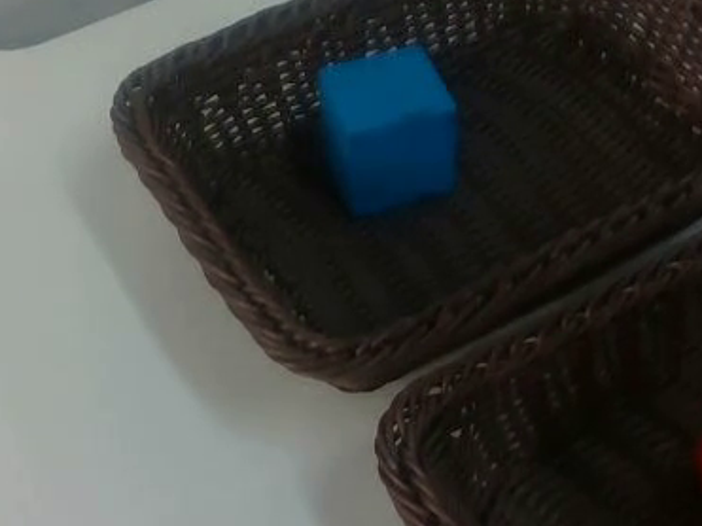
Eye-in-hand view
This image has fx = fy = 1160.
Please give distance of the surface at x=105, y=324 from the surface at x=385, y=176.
They're about 14.5 centimeters apart.
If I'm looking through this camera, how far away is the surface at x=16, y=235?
I'd say 56.1 centimeters.
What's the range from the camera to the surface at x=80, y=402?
Looks like 50.3 centimeters.
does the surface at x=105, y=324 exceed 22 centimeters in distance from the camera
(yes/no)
yes
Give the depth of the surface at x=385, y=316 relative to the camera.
Roughly 51.1 centimeters from the viewpoint.
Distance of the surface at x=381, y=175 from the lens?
About 52.7 centimeters.
